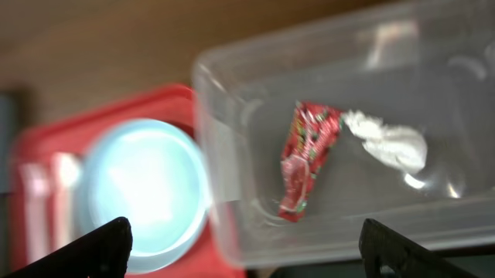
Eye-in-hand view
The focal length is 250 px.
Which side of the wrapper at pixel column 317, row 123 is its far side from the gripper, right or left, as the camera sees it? right
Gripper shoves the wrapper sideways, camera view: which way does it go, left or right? right
